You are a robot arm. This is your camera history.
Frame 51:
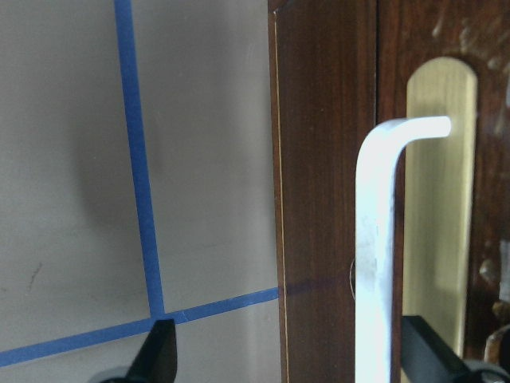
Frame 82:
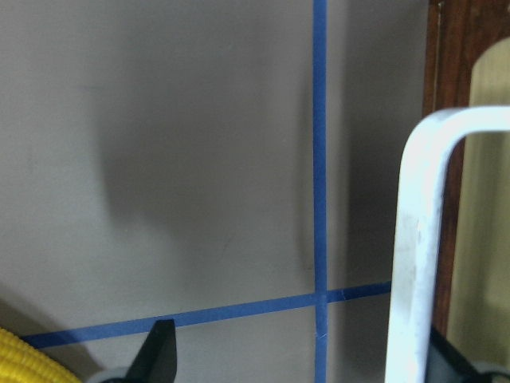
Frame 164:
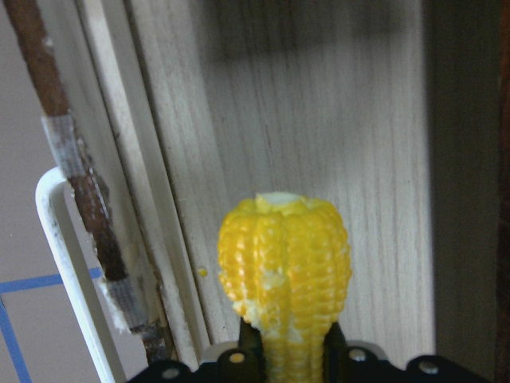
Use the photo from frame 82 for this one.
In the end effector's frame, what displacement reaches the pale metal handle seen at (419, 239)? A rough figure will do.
47mm right / 43mm up / 19mm back
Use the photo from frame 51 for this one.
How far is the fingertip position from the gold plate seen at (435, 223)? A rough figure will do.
74mm
